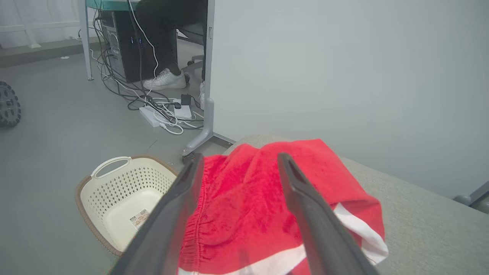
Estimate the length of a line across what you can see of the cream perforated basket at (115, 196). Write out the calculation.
Actual size ≈ 26.0 cm
Endpoints: (91, 231), (146, 156)
Size in pixels = √((146 − 91)² + (231 − 156)²) = 93 px
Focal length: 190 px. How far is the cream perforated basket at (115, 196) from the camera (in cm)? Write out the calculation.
Distance from the camera = focal length × actual size / size in pixels = 190 × 26.0 / 93 = 53.1 cm
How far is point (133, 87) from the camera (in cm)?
133.9
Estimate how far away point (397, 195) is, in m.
0.318
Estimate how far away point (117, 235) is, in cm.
53.2
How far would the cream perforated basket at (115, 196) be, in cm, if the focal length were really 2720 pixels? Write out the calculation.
Distance from the camera = focal length × actual size / size in pixels = 2720 × 26.0 / 93 = 760.4 cm
